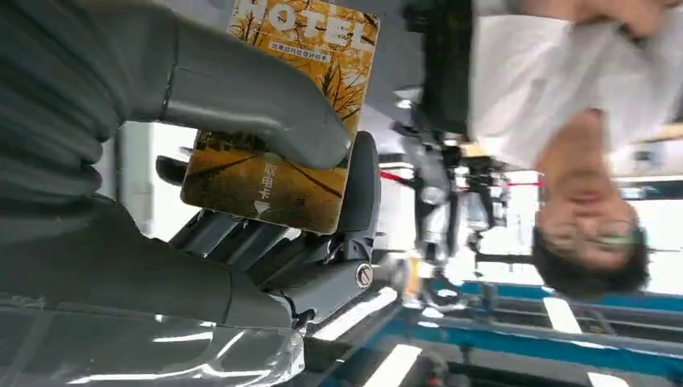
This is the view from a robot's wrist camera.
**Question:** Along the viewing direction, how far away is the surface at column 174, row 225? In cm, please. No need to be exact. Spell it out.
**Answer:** three hundred eleven centimetres

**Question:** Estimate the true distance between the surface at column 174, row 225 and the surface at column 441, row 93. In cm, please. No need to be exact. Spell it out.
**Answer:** two hundred fifty-two centimetres

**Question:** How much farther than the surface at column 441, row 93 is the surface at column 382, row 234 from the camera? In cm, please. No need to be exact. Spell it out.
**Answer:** five hundred seventy-two centimetres

